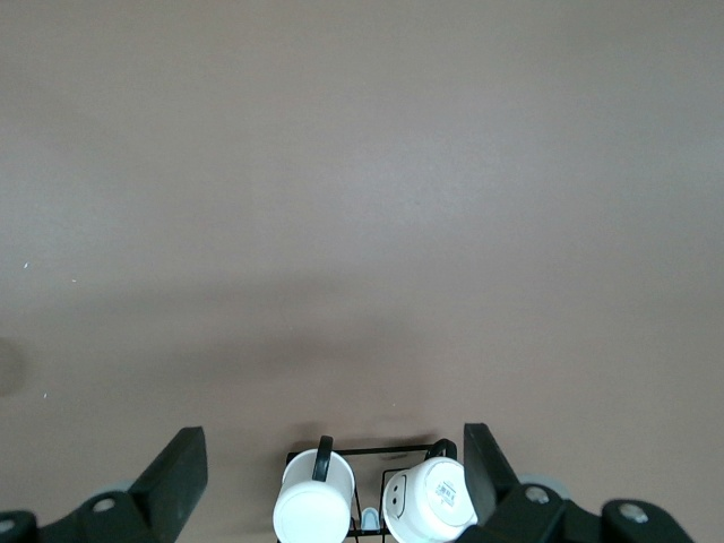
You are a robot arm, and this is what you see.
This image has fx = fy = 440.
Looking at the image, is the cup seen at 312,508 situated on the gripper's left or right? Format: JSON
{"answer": "left"}
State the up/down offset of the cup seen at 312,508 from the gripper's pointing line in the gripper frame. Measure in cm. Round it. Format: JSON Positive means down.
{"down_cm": 23}
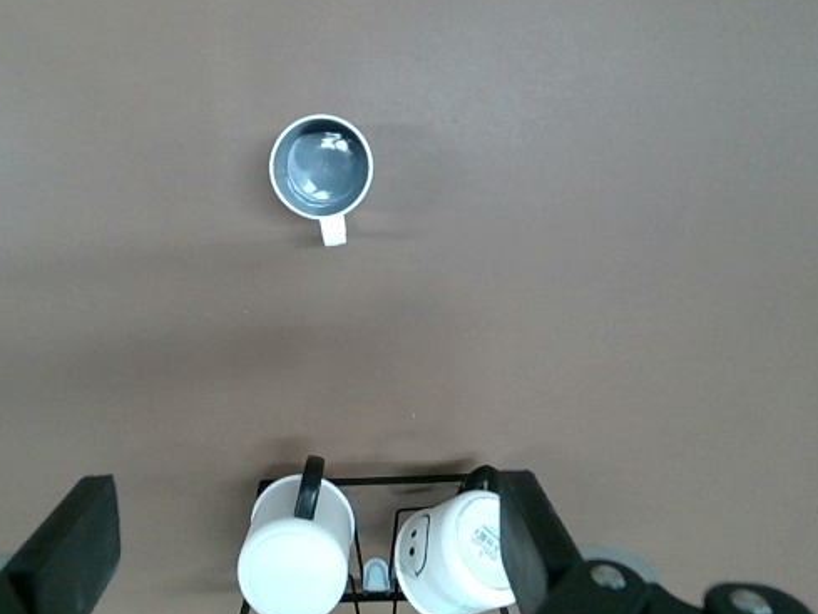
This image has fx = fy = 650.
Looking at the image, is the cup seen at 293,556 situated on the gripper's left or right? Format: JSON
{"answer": "left"}
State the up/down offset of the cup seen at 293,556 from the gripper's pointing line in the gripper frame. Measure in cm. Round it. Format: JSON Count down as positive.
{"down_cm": 21}
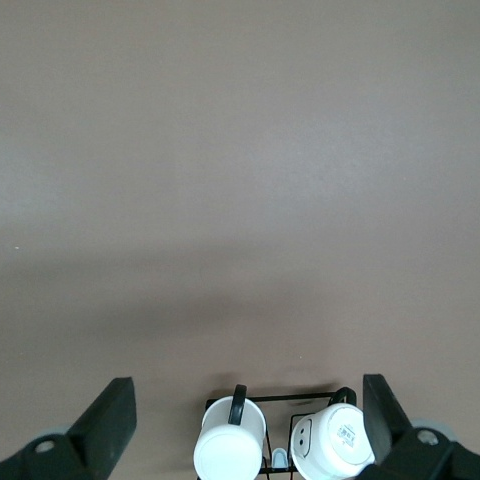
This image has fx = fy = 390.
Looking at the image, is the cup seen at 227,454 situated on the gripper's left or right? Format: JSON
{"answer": "left"}
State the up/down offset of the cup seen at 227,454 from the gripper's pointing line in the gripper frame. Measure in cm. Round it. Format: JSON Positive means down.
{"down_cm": 24}
